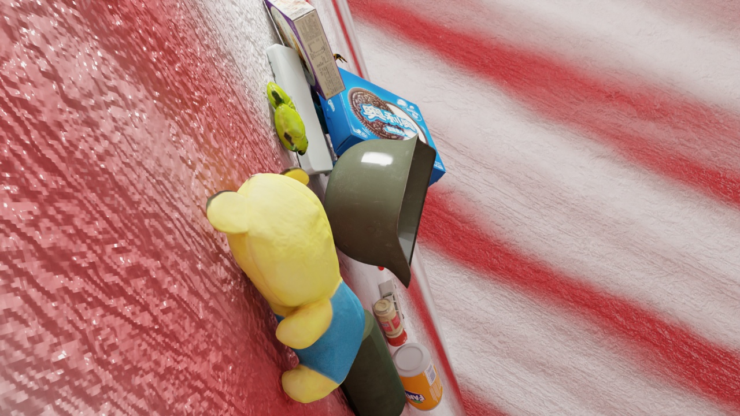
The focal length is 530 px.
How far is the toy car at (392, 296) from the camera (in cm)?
114.2
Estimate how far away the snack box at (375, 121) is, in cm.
100.7
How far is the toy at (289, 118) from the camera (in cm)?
70.4
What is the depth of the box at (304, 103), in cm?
82.5
